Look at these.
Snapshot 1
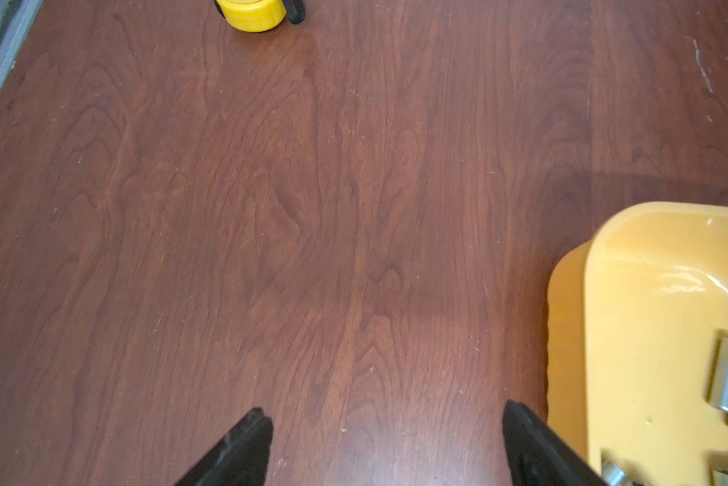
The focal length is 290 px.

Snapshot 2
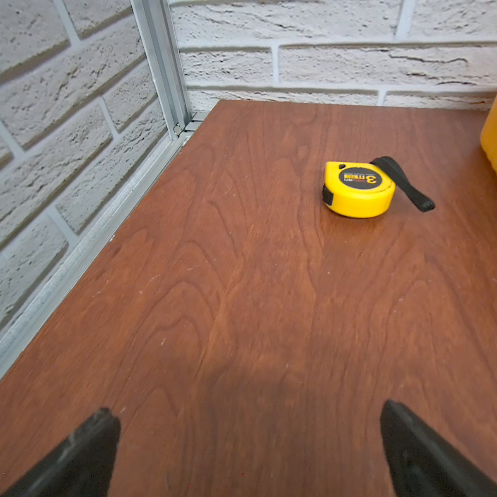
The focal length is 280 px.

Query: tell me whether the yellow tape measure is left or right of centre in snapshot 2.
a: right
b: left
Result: a
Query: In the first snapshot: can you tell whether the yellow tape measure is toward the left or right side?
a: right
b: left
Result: b
